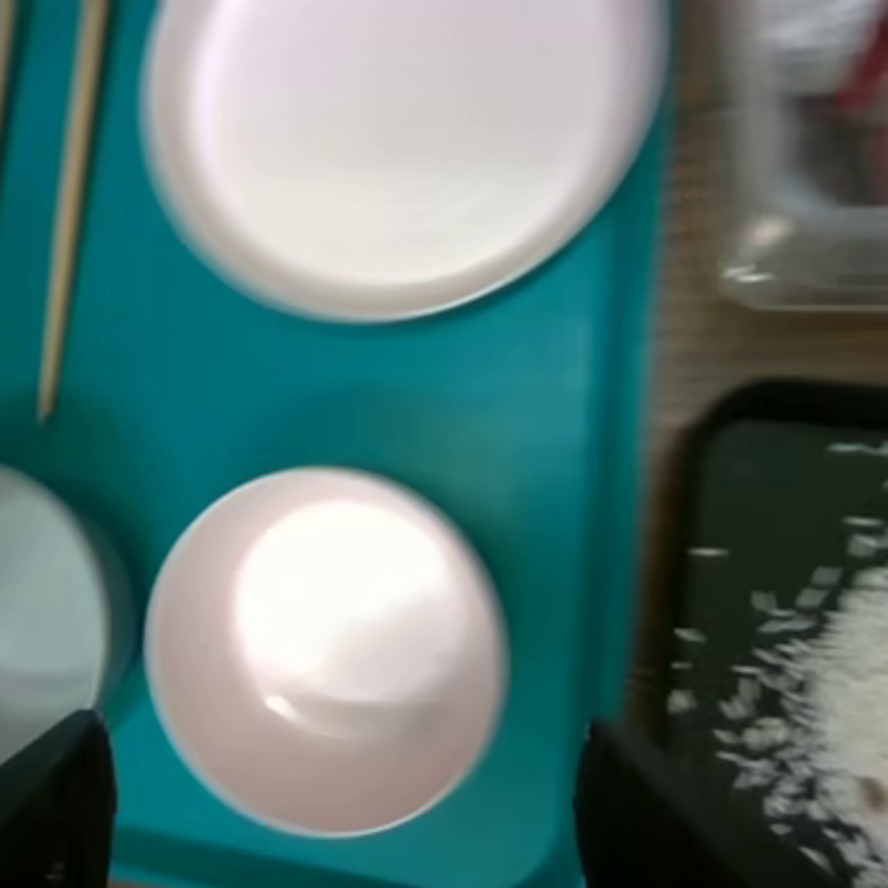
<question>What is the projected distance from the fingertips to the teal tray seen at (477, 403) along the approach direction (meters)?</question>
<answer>0.213 m</answer>
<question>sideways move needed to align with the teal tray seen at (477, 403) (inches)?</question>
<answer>right 1.9 in</answer>
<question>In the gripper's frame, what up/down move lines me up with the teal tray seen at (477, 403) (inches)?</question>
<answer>down 1.5 in</answer>
